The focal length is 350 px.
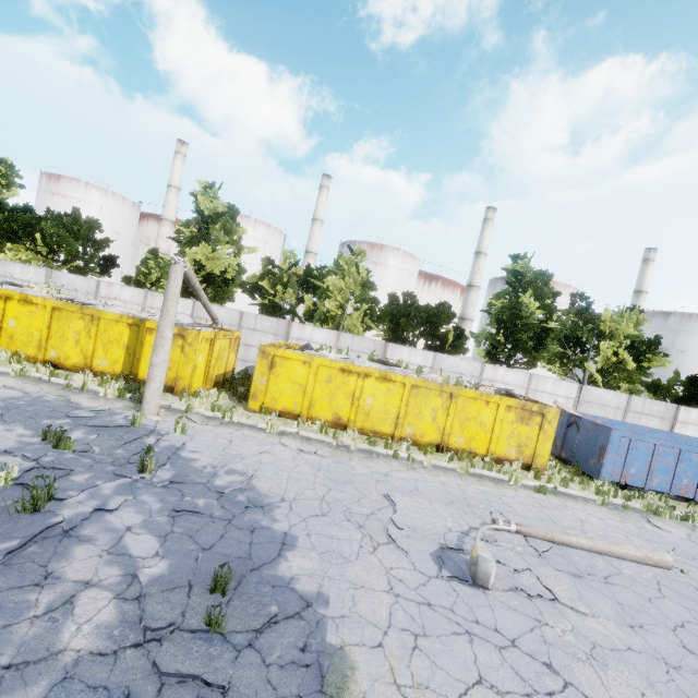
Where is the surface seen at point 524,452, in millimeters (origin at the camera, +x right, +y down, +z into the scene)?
(6716, 3954, 13391)

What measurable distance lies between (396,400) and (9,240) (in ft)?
87.2

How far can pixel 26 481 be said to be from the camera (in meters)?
6.07

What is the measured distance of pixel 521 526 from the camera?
26.3 ft

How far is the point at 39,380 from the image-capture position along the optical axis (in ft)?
38.3

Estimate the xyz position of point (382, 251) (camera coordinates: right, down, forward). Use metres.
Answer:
(4.73, -13.88, 49.62)

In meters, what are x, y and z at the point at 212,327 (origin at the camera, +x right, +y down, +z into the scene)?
(-7.14, -1.11, 18.20)

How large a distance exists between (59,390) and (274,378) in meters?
6.77

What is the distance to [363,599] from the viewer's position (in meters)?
5.08

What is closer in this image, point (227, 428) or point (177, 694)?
point (177, 694)

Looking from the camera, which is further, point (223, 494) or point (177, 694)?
point (223, 494)

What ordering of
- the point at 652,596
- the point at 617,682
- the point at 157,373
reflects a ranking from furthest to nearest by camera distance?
the point at 157,373 → the point at 652,596 → the point at 617,682

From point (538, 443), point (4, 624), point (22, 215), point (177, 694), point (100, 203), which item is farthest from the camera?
point (100, 203)

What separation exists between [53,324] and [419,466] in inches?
573

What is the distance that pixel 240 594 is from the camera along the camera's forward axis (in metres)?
4.68

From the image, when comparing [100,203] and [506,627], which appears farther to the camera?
[100,203]

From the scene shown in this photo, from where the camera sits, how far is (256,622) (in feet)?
14.0

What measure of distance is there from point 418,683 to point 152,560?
381 centimetres

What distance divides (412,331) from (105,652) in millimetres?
23214

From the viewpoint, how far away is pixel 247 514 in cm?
659

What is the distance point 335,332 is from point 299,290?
8.35 meters

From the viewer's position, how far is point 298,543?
6035 mm

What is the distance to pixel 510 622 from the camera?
5.26 meters
